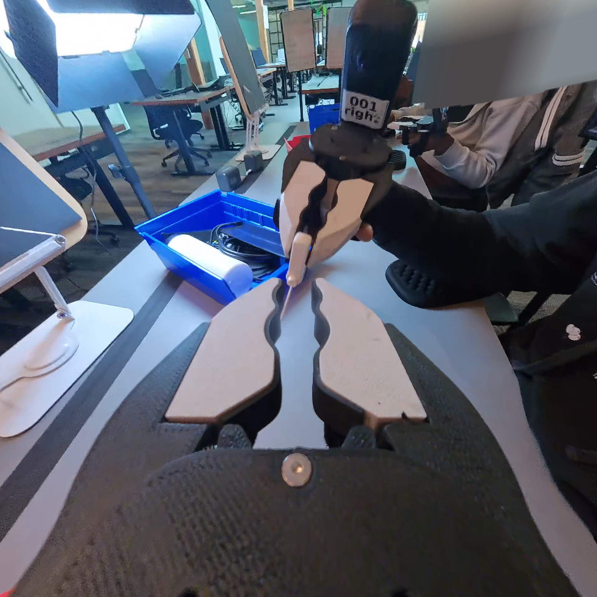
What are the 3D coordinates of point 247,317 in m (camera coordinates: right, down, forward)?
(-0.020, 0.007, 0.096)

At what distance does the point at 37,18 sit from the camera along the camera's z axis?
0.962 feet

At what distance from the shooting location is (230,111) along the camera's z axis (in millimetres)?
4630

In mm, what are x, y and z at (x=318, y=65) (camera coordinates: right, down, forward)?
(205, -2342, 2517)

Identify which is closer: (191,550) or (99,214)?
(191,550)

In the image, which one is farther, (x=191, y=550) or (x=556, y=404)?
(x=556, y=404)

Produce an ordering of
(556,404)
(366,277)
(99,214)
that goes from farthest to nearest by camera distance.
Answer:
(99,214) → (366,277) → (556,404)

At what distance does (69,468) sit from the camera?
0.963ft

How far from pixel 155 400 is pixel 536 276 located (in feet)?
1.447

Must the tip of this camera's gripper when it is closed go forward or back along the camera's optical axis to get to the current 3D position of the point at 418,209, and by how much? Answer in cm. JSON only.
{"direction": "forward", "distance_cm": 17.0}

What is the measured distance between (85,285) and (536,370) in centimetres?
224.0

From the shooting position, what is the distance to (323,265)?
20.63 inches

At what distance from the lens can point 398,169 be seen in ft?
2.848

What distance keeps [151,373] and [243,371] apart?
0.089ft

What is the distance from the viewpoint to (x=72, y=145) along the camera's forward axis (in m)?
1.439

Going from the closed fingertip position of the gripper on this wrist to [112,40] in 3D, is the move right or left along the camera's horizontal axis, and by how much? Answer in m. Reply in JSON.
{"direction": "left", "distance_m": 0.349}

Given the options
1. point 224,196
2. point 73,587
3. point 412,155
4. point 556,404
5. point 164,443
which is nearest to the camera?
point 73,587

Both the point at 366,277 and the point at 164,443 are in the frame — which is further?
the point at 366,277

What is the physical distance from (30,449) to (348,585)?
1.513 ft

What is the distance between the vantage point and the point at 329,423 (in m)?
0.074

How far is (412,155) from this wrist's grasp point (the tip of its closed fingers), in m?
0.971

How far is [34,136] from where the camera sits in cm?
162.2

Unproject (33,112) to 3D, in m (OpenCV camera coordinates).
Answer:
(-3.881, -2.720, 3.667)

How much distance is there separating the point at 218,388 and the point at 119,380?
397 millimetres

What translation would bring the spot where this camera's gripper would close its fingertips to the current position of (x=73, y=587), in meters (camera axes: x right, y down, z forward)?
(-0.033, 0.051, -0.108)

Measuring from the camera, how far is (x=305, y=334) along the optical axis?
0.405 meters

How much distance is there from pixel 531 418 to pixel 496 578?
35.5 centimetres
